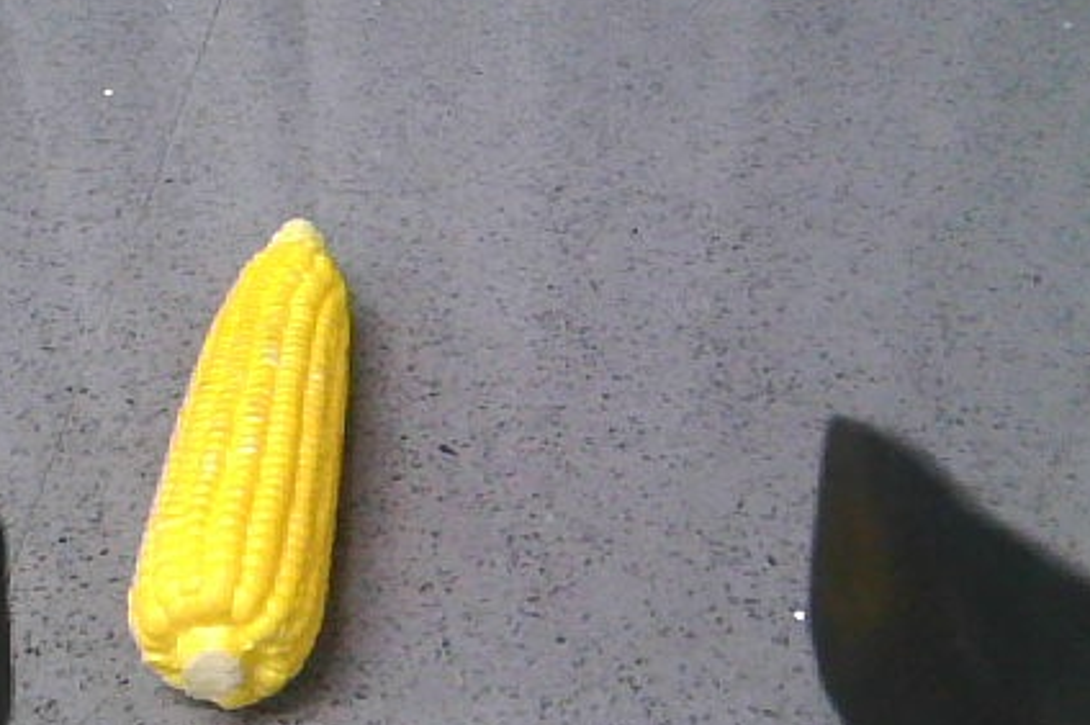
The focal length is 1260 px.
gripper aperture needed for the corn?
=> 0.046 m
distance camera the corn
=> 0.299 m
